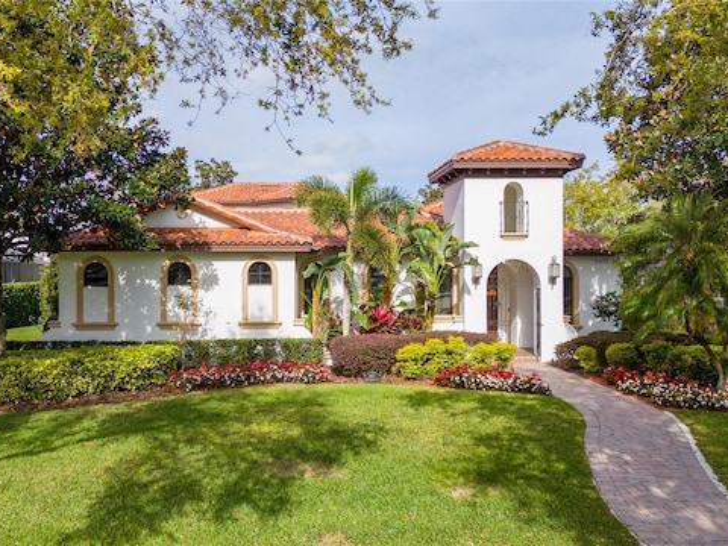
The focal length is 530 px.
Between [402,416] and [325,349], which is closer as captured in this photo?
[402,416]

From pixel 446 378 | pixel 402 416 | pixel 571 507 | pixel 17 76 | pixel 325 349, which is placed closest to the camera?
pixel 17 76

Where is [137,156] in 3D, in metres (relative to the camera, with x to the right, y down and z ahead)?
(-5.34, -2.73, 12.18)

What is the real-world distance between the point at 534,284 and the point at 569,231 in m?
3.92

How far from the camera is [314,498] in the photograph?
6.15m

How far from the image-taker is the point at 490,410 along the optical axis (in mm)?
10215

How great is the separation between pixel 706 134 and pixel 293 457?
11.0 m

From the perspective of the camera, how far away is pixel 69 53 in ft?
21.0

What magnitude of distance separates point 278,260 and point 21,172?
7073 mm

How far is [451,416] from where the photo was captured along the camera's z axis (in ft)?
31.9

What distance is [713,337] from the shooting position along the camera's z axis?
37.7ft

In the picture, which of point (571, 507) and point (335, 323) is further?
point (335, 323)

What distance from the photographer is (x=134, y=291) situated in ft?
50.2

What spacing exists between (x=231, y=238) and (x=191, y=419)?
733 centimetres

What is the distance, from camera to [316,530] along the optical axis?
17.9 ft

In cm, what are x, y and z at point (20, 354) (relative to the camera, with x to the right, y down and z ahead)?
(-770, 182, 1139)

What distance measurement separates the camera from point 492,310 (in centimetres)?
2061

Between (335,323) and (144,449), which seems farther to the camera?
(335,323)

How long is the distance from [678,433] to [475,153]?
9.30 m

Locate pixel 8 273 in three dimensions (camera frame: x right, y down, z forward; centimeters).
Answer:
(-2254, 5, 3218)

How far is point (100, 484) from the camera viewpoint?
6347 millimetres

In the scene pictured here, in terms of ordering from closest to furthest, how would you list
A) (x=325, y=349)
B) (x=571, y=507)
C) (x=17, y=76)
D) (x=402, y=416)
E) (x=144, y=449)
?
(x=17, y=76) → (x=571, y=507) → (x=144, y=449) → (x=402, y=416) → (x=325, y=349)

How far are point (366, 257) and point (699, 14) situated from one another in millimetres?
10363
